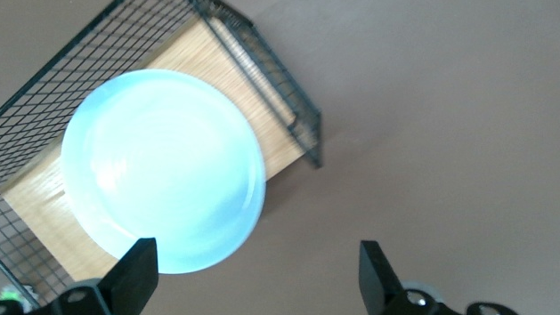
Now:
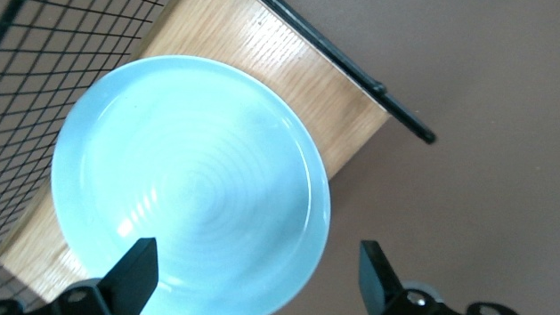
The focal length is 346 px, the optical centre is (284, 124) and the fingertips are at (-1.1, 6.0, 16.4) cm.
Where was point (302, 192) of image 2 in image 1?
[246, 184]
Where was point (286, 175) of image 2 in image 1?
[237, 170]
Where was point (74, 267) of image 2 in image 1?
[63, 209]
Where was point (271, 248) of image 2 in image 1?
[218, 221]
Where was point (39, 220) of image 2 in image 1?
[42, 168]
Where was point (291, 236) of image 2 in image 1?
[233, 215]
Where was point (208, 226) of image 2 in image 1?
[173, 196]
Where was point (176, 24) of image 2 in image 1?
[180, 47]
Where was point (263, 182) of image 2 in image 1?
[220, 172]
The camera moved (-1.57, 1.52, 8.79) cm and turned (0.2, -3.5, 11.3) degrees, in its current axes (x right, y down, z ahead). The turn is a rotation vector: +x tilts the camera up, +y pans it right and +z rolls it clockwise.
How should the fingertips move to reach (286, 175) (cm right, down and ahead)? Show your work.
Match in image 1: (237, 170)
Lens distortion: small
Without the rotation = (237, 170) rotated by (-0.2, 3.5, -11.3) degrees = (268, 177)
Disparity in x = 268 - 286 = -18 px
Pixels from centre = 268 - 284 = -16 px
Depth = (focal length · move right - pixels from centre · move ahead) / disparity = (346 · (-1.57) - (-16) · 8.79) / (-18) = (-543.22 - (-140.64)) / (-18) = -402.58 / (-18) = 22.4 cm
Right of the camera = (x - centre x) · depth / focal length = (286 - 284) · 22.4 / 346 = 0.1 cm
Down from the camera = (y - centre y) · depth / focal length = (175 - 124) · 22.4 / 346 = 3.3 cm
From the fingertips = (right, down, depth) - fingertips = (0.1, 3.3, 22.4) - (-1.1, 6.0, 16.4) = (1.2, -2.7, 6.0) cm
Between the fingers? no
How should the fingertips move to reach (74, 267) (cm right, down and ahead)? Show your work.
Match in image 1: (63, 209)
Lens distortion: small
Without the rotation = (63, 209) rotated by (-0.2, 3.5, -11.3) degrees = (111, 246)
Disparity in x = 111 - 74 = 37 px
Pixels from centre = 111 - 284 = -173 px
Depth = (focal length · move right - pixels from centre · move ahead) / disparity = (346 · (-1.57) - (-173) · 8.79) / 37 = (-543.22 - (-1520.67)) / 37 = 977.45 / 37 = 26.4 cm
Right of the camera ≈ -16.3 cm
Down from the camera ≈ 11.1 cm
From the fingertips = (right, down, depth) - fingertips = (-16.3, 11.1, 26.4) - (-1.1, 6.0, 16.4) = (-15.2, 5.1, 10.0) cm
Between the fingers? no
